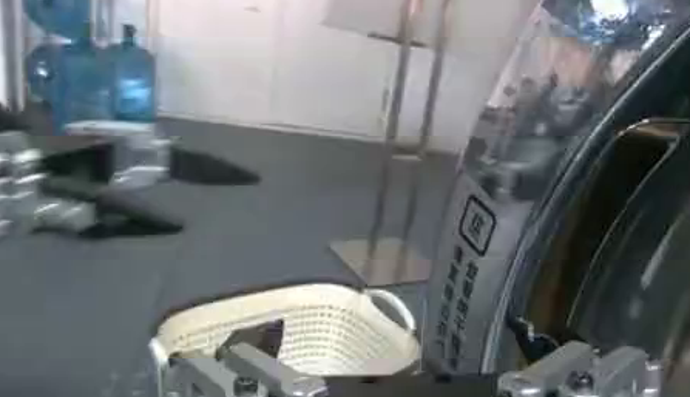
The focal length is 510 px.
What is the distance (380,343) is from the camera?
0.880 m

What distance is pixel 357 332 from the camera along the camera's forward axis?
0.894 meters

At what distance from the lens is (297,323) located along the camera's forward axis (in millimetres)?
851

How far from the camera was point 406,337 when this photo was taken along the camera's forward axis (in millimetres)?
868

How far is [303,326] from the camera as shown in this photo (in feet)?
2.799
